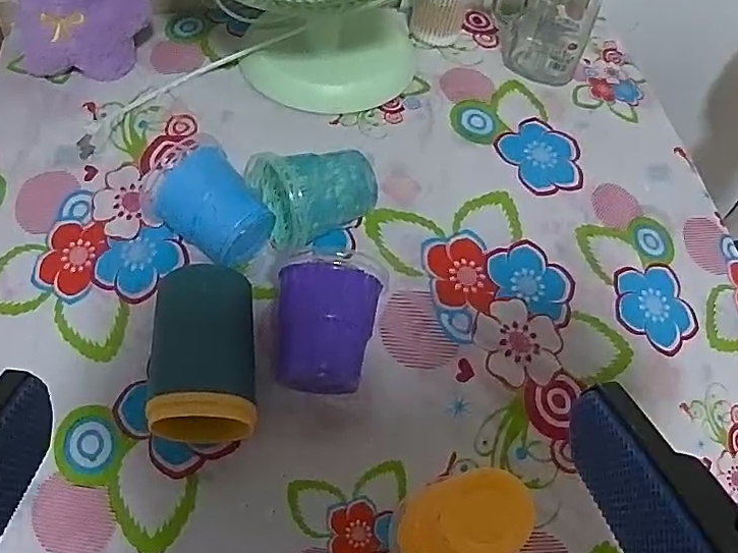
**Question:** How broad is the clustered blue cup seen at column 210, row 202?
**Answer:** ~8.6 cm

**Question:** how far away is the counter seen at column 687, row 202 from the camera in this shot
**Answer:** ~52.0 cm

**Question:** Find the distance between the clustered blue cup seen at column 210, row 202 and the camera.
**Answer:** ~43.3 cm

